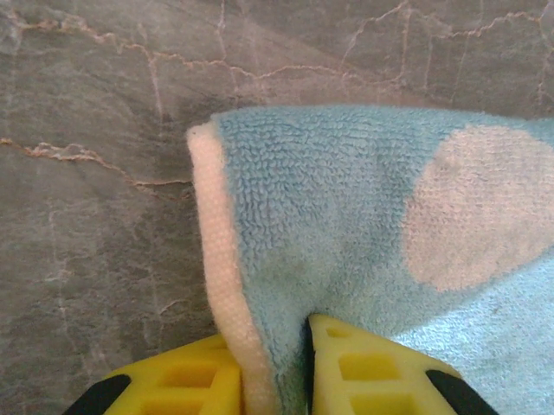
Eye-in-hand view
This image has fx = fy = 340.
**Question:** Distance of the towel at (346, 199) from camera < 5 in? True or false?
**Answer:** True.

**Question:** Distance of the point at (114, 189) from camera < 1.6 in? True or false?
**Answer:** False.

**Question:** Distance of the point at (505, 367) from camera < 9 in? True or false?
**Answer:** True.

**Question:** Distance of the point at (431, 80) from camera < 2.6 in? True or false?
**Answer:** False.

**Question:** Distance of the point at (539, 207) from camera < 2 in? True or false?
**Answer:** False.

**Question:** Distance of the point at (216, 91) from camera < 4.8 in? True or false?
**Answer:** True.

